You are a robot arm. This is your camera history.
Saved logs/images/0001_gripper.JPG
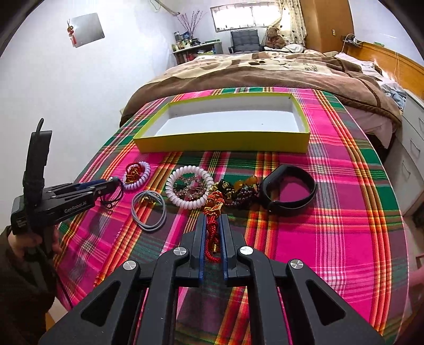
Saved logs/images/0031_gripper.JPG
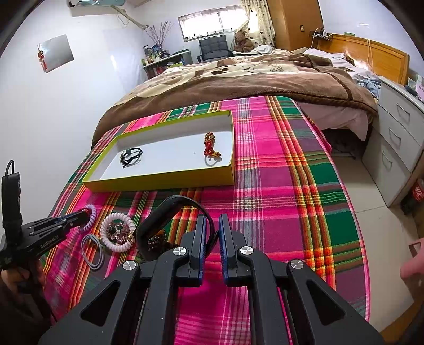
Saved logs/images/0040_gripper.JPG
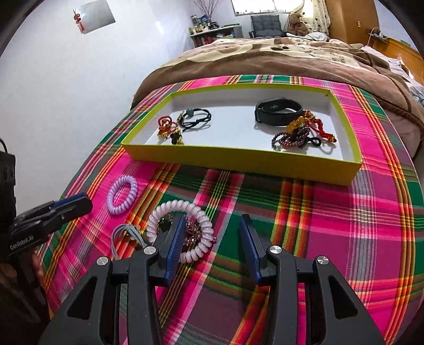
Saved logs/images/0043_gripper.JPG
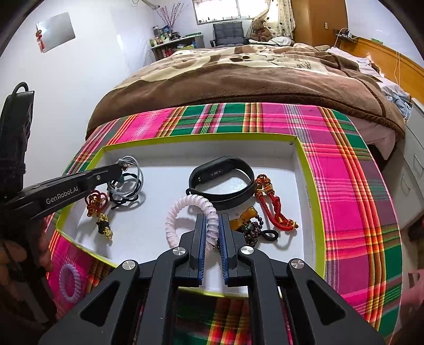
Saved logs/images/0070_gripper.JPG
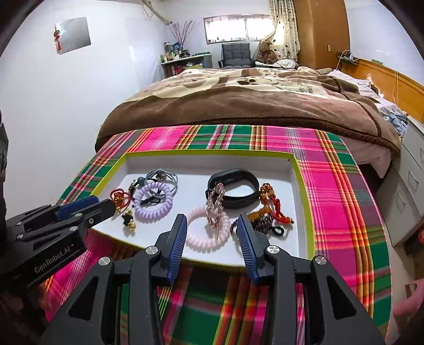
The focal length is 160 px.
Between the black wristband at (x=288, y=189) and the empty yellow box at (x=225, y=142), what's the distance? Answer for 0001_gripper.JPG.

around 0.106 m

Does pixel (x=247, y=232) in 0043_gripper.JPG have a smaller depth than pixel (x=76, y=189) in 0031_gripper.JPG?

yes

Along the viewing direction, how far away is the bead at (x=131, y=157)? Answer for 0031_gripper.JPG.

around 0.311 m

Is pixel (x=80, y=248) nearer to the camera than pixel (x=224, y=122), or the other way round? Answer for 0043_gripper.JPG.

pixel (x=80, y=248)

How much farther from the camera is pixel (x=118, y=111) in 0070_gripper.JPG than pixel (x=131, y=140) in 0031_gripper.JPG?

0.388 m

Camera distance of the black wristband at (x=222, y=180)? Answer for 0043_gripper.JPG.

around 0.175 m

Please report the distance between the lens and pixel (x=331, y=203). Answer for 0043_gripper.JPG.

around 0.134 m

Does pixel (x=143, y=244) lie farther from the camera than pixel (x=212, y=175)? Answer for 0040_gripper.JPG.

no

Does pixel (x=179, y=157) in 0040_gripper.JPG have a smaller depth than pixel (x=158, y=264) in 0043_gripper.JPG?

no

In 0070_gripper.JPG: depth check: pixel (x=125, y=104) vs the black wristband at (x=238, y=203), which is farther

pixel (x=125, y=104)

